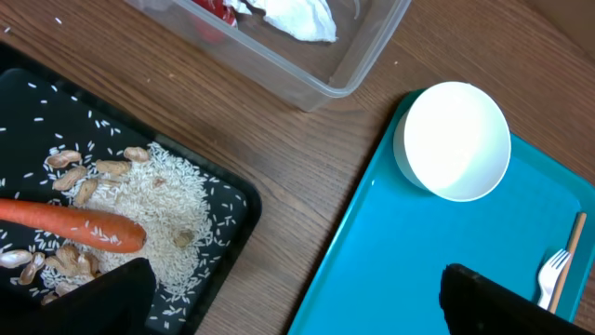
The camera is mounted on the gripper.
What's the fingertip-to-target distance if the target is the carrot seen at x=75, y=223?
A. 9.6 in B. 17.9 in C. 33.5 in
A
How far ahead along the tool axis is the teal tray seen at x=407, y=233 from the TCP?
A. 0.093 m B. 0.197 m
B
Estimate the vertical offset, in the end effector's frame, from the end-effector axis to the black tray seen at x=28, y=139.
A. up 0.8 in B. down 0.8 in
B
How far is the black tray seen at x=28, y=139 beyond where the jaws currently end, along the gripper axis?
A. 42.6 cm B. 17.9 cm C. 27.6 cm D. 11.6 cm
B
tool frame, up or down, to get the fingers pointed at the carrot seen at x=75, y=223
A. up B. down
B
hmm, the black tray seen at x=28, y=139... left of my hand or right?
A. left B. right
A
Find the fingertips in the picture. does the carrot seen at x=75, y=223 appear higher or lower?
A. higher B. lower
A
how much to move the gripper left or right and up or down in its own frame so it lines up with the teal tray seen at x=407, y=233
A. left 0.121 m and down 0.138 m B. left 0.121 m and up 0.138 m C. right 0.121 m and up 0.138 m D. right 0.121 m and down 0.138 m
D
